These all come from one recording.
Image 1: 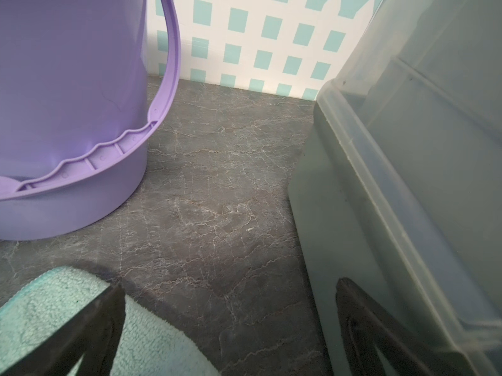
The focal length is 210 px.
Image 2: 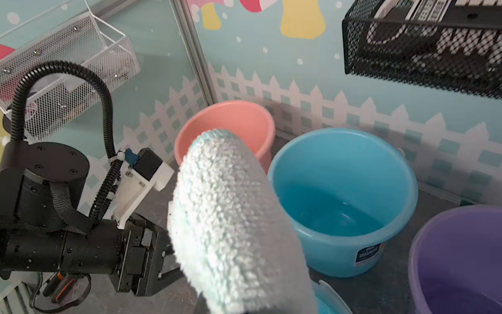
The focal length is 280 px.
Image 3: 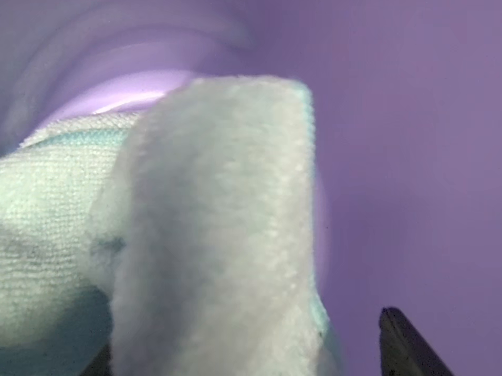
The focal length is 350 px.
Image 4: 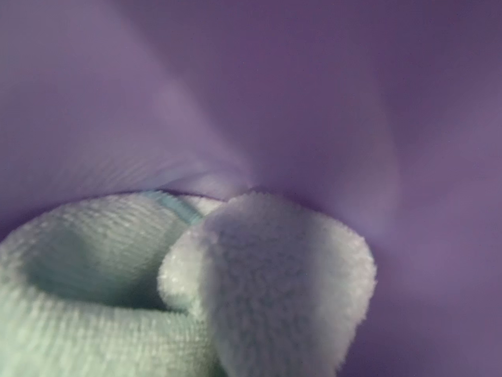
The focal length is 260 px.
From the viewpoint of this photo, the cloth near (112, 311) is 74 millimetres away.
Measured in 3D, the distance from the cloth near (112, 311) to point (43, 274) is 18 millimetres.
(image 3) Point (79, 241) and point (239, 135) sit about 66 millimetres from each other.
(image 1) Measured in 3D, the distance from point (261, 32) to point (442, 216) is 414 millimetres.
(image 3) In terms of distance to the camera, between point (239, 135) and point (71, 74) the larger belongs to point (71, 74).
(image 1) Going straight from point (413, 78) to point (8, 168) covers 218 millimetres.
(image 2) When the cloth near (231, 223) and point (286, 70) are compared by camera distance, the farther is point (286, 70).
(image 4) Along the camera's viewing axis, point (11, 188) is 74 millimetres out.
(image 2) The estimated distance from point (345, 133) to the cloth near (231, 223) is 495 millimetres.
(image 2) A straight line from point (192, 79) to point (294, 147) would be 507 millimetres long.
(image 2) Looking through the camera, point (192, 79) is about 913 millimetres away.
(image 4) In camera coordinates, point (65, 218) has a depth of 78 millimetres.
